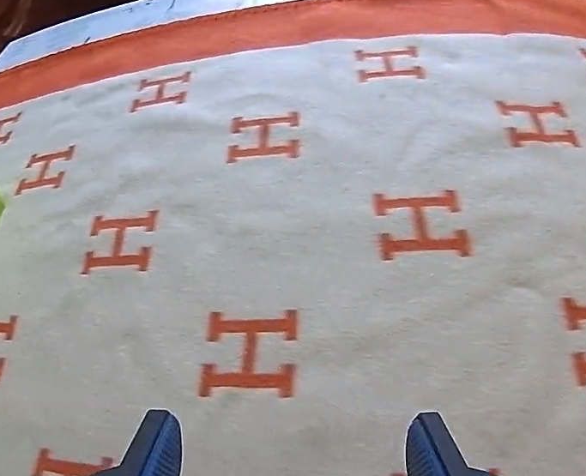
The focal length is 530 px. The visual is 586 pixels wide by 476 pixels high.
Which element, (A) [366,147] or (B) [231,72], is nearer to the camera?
(A) [366,147]

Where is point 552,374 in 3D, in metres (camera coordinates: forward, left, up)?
(0.207, -0.116, -0.058)

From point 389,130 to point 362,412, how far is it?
17.7 centimetres

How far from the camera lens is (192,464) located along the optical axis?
0.216m

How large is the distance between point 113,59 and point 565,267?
413 mm

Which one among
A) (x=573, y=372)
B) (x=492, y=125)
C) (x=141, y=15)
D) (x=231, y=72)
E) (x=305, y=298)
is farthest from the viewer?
(x=141, y=15)

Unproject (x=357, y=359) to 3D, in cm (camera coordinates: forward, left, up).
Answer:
(23.2, -2.9, -5.5)

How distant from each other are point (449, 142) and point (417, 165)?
28mm

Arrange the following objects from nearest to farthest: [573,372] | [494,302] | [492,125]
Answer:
[573,372] < [494,302] < [492,125]

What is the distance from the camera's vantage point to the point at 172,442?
10.6 centimetres

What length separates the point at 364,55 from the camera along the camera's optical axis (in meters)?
0.373

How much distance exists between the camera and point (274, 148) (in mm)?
327

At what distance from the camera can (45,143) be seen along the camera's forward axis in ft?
1.295

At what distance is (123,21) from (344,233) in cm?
39.3

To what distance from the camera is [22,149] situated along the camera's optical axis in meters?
0.399

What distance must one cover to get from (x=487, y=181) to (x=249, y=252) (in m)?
0.138

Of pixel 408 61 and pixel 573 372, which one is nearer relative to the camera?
pixel 573 372

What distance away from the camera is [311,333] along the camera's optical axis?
0.245m

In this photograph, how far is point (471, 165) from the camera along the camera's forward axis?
28.9 cm

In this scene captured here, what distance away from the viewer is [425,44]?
1.216ft

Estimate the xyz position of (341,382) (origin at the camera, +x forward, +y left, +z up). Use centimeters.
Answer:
(22.6, -2.1, -6.4)

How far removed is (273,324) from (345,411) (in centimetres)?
5.7

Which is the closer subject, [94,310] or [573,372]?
[573,372]
